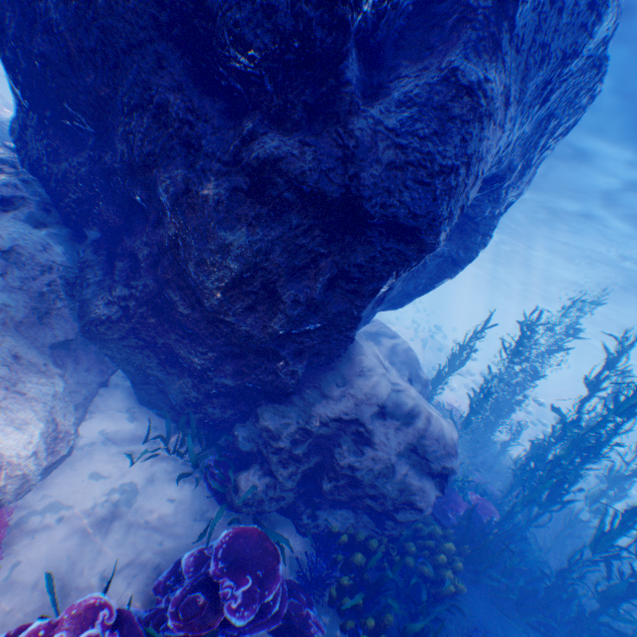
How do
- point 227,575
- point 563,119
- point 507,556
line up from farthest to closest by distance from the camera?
point 507,556 → point 563,119 → point 227,575

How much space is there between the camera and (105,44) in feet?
10.7

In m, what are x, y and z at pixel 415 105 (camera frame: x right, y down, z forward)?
(1.09, -2.39, 3.57)

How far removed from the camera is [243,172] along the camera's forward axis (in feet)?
11.4

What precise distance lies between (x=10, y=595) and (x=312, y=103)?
561cm

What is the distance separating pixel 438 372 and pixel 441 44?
31.9ft

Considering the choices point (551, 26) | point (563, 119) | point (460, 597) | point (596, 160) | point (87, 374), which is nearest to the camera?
point (551, 26)

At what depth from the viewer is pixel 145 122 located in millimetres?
3529

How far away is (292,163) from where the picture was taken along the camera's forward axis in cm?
337

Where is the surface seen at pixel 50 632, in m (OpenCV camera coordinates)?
(-2.03, 2.38, 2.41)

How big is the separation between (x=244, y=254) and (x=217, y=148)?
4.01 ft

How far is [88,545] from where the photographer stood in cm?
367

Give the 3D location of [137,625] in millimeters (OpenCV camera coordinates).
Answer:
(-1621, 2755, 2857)

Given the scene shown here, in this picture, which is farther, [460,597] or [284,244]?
[460,597]

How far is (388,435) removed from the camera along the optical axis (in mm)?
5160

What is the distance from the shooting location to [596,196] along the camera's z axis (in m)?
14.0

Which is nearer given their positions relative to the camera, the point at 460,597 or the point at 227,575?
the point at 227,575

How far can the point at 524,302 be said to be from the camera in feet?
133

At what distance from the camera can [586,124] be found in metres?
11.0

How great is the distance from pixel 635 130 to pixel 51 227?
15702 millimetres

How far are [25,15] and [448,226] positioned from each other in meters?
5.16

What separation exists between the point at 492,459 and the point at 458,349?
493cm

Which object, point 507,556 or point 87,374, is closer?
point 87,374
